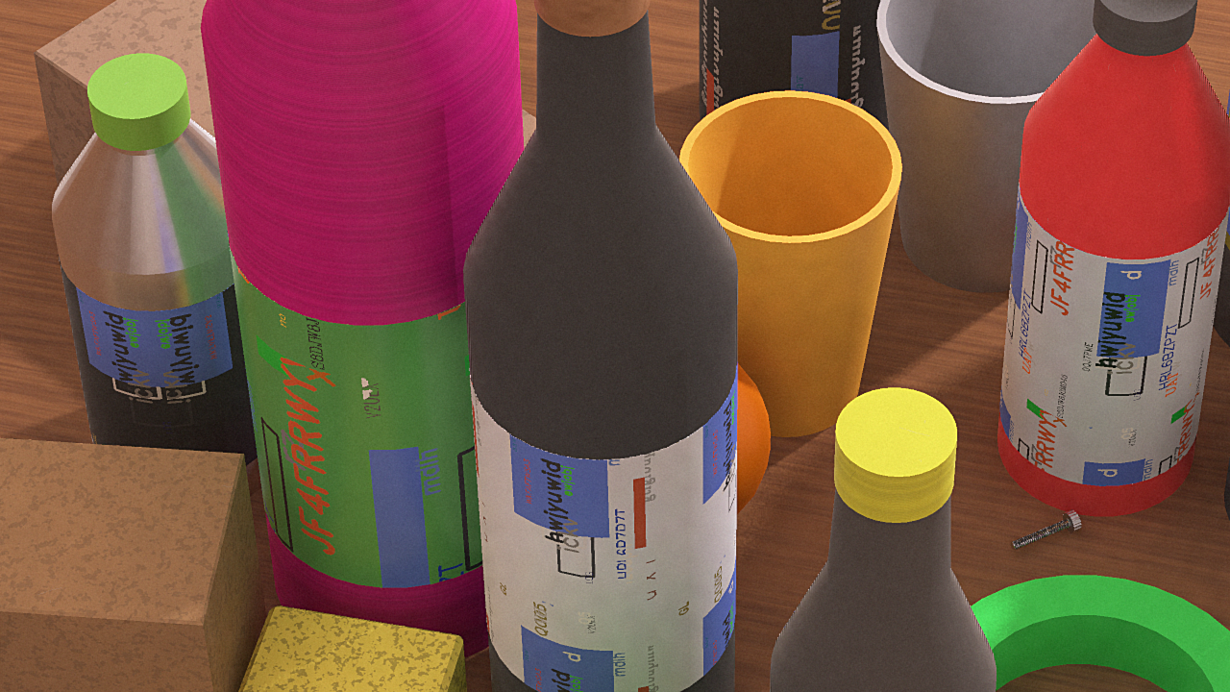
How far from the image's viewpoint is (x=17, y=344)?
123.5cm

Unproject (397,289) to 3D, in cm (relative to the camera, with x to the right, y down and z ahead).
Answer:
(-6.1, -1.6, 101.1)

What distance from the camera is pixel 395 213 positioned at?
38.97 inches

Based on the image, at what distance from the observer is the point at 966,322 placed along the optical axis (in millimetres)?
1233

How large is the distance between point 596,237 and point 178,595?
0.604 ft

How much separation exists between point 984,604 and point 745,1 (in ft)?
0.784

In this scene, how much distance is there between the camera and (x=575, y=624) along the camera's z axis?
1.041 meters

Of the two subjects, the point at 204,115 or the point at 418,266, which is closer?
the point at 418,266

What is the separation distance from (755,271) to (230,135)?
0.209 meters

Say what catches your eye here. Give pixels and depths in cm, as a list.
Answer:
- cup (966, 130): 117.7 cm

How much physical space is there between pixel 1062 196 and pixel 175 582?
0.948 feet

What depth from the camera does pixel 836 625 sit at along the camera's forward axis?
0.919m

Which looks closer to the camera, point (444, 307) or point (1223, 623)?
point (444, 307)

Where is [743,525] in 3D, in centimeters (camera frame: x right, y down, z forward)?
(4.2, 5.9, 117.0)

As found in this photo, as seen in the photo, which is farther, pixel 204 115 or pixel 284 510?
pixel 204 115

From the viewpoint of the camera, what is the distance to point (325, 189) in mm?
983

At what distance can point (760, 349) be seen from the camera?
1163mm

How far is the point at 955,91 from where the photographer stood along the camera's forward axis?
3.833ft
